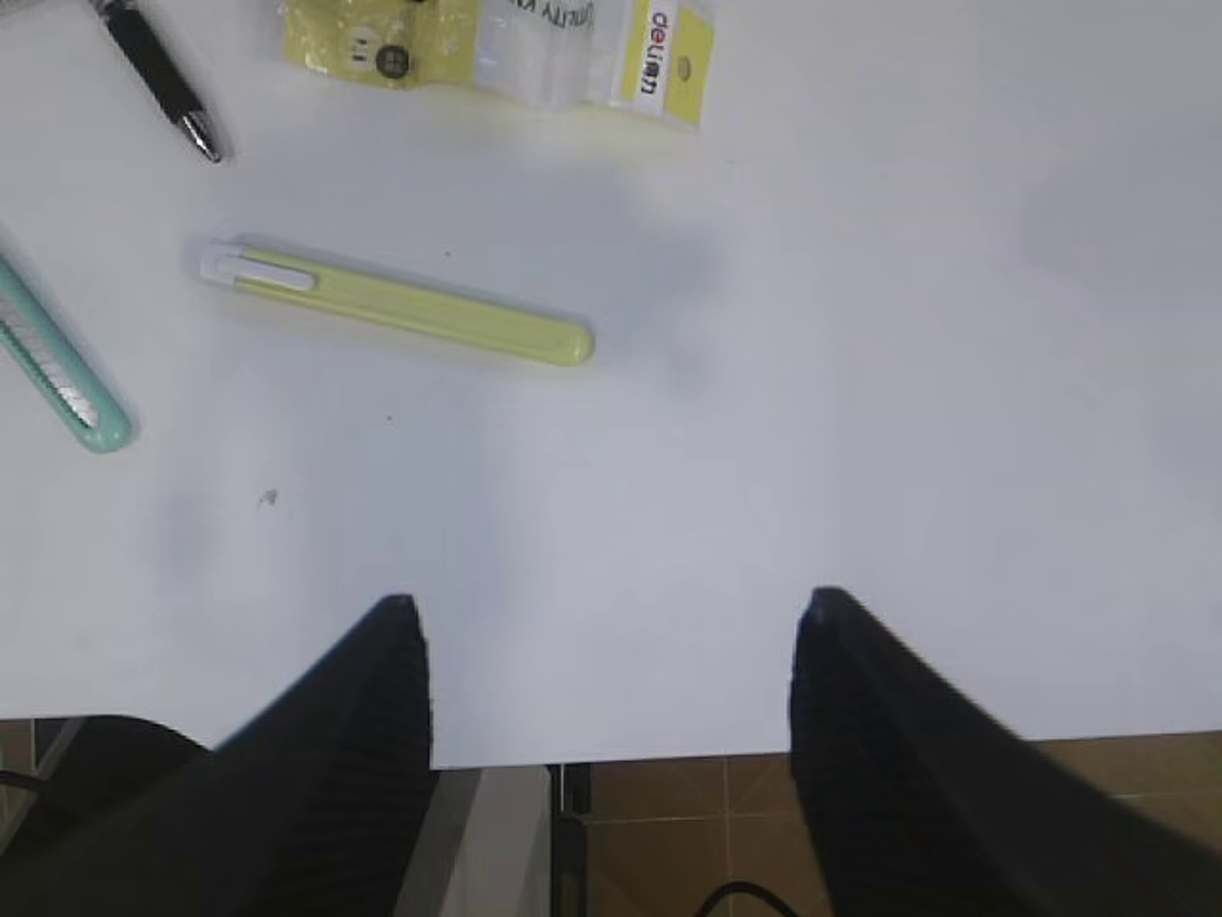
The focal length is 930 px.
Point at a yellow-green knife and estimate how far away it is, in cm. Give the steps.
Location: (260, 272)
Opposite edges: (202, 258), (593, 351)
Apparent size = sqrt((593 - 202)^2 + (351 - 258)^2) = 402 px
Actual size: about 13.0 cm
Distance from the camera = focal length * actual size / apparent size = 930 * 13.0 / 402 = 30.1 cm
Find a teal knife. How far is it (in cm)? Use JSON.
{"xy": [35, 342], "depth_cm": 31.0}
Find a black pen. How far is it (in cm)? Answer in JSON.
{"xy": [172, 90], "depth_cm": 30.6}
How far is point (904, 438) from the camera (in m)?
0.325
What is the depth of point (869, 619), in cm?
10.7
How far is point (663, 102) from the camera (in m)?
0.304
